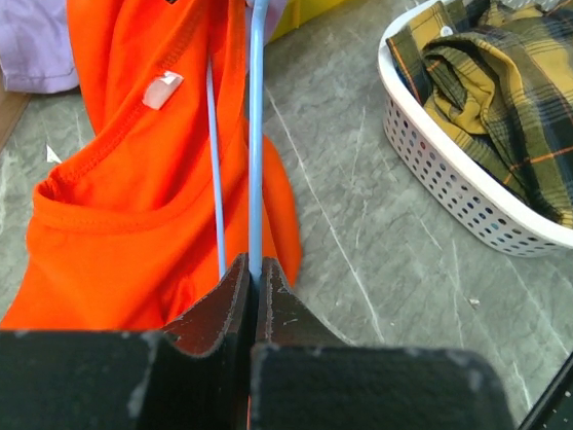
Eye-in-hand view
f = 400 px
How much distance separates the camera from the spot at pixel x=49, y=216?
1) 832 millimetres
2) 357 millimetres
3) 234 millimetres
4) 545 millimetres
3
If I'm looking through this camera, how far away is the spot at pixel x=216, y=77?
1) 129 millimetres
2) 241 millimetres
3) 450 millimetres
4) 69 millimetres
2
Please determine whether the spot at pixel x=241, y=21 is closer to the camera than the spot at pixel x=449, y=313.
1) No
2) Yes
2
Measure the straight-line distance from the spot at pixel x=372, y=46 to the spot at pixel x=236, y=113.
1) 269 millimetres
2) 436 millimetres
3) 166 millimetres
1
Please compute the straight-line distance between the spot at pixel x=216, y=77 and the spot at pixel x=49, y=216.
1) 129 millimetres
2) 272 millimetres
1
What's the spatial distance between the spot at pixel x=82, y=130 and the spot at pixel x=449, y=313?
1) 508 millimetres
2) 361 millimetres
2
